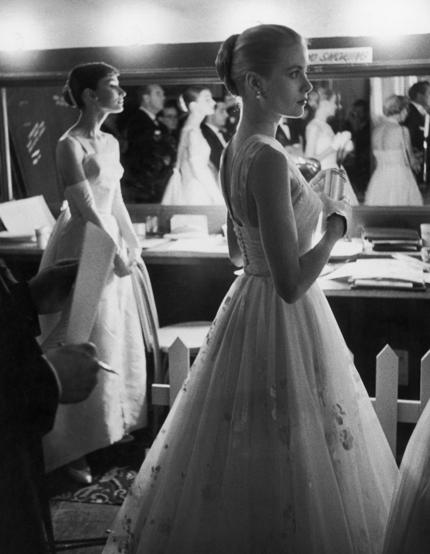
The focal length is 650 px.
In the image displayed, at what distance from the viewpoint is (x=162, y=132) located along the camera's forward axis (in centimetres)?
252

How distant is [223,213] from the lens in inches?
98.3

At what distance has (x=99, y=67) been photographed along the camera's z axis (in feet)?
5.25

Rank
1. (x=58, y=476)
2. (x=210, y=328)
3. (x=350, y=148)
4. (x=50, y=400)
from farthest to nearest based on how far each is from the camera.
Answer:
(x=350, y=148) > (x=58, y=476) > (x=210, y=328) > (x=50, y=400)

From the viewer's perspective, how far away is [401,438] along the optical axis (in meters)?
2.09

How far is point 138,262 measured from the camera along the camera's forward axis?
2109mm

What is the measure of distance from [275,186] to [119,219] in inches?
42.9

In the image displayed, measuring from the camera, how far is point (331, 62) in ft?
7.38

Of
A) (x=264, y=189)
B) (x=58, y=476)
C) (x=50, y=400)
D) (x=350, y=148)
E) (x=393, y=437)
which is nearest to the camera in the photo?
(x=50, y=400)

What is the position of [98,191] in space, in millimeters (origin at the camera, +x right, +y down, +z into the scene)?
(-342, -249, 1893)

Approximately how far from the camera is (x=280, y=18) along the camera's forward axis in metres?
2.08

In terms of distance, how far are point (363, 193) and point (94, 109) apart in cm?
121

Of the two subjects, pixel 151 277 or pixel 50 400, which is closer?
pixel 50 400

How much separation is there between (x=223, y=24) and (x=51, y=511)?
158 cm

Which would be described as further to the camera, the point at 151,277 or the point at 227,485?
the point at 151,277

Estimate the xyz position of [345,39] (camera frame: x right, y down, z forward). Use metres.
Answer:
(0.44, -0.80, 2.17)

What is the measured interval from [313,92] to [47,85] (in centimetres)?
101

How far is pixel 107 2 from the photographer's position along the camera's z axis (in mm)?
2193

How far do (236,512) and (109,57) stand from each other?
5.84 ft

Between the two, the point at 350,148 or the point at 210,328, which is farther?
the point at 350,148

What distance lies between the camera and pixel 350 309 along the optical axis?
208 centimetres

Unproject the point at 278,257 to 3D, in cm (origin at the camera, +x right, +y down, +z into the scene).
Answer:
(11, -3, 107)

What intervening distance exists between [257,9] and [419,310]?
1.09m
